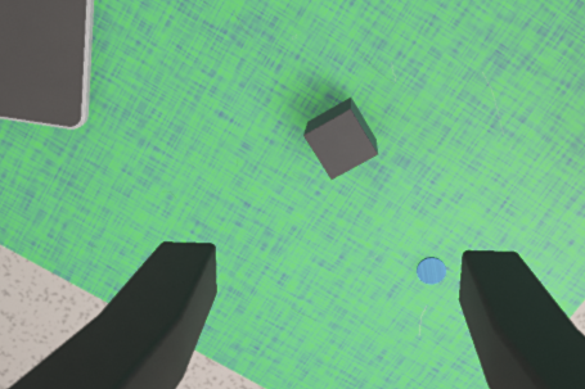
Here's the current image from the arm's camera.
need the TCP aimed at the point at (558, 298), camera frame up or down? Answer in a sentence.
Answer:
Go down to aim at the point at (558, 298).
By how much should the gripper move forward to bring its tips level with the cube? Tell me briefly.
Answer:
Approximately 25.8 centimetres.
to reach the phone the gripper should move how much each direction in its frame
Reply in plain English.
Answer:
Estimate: 19.7 centimetres to the left, 3.2 centimetres up and 28.7 centimetres forward.
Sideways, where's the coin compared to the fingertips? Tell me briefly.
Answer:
Probably 6.2 centimetres to the right.
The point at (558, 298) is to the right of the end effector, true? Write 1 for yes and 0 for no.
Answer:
1
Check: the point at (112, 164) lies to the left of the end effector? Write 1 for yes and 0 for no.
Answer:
1
